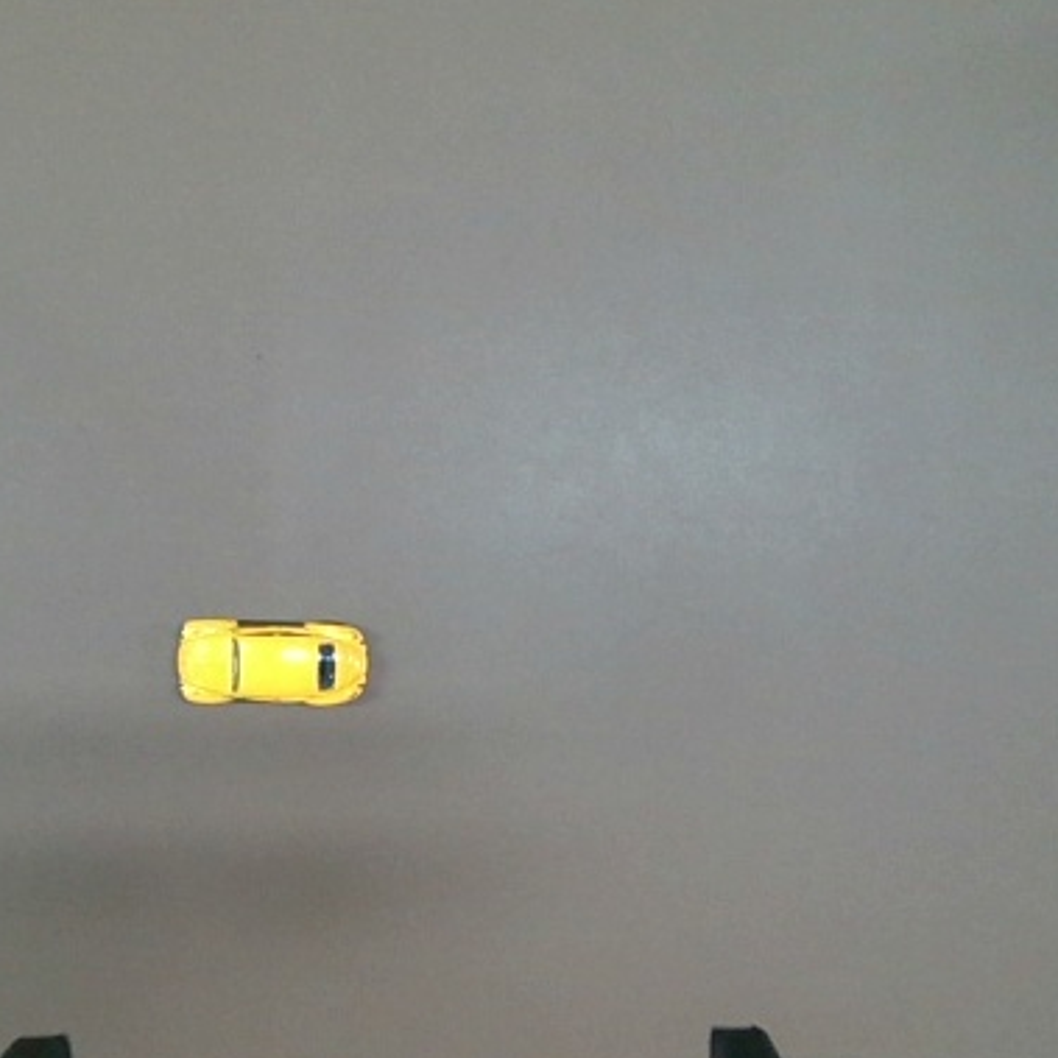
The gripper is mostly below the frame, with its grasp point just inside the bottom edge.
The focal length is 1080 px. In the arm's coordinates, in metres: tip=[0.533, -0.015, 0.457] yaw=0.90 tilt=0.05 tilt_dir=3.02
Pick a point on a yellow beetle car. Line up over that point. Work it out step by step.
Yellow beetle car: at (227, 662)
Spot straight below the gripper: (463, 703)
Error right in the image ≈ -0.126 m
Error up in the image ≈ 0.027 m
Image right, in the arm's axes = (cos(yaw), sin(yaw)) = (cos(0.90), sin(0.90)) = (0.622, 0.783)
Image up, in the arm's axes = (-sin(yaw), cos(yaw)) = (-0.783, 0.622)
Move = error right × image right + error up × image up = -0.126 × (0.622, 0.783) + 0.027 × (-0.783, 0.622) = (-0.100, -0.082) m
New position = tip + move = (0.533, -0.015) + (-0.100, -0.082) = (0.433, -0.097) m
Distance to move = √((-0.100)² + (-0.082)²) = 0.129 m
Lined up before moving (within 0.02 m)? 0.129 ≥ 0.02, so no
